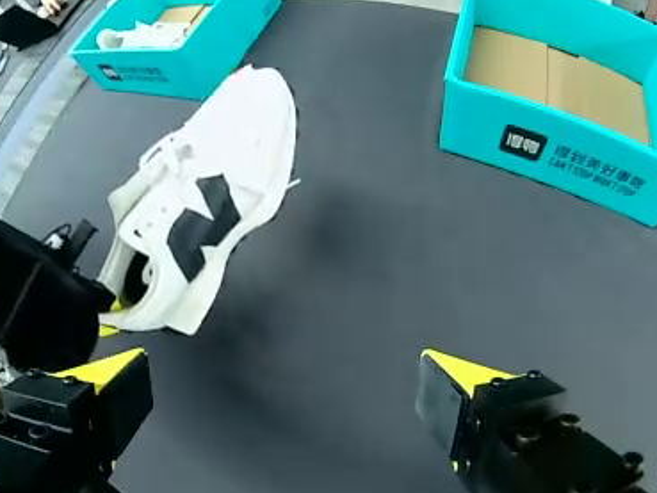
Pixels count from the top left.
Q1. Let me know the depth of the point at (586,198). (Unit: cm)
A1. 43.2cm.

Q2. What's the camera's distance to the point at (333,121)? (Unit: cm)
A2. 55.0cm.

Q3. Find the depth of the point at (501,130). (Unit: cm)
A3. 40.8cm.

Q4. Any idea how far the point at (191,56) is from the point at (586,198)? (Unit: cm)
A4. 63.7cm.

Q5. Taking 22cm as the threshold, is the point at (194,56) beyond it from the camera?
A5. Yes.

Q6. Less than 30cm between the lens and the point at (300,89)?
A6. No.

